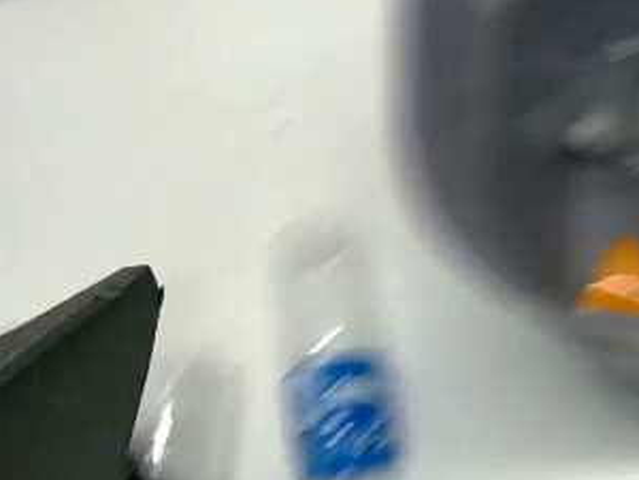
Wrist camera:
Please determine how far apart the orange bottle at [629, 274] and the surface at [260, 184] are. about 302mm
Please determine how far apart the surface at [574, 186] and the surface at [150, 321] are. about 431mm
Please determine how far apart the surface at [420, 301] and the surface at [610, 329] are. about 332mm
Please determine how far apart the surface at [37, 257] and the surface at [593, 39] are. about 493mm
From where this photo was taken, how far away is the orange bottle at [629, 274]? about 467mm
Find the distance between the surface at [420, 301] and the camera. about 577mm
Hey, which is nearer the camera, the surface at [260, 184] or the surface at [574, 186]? the surface at [574, 186]
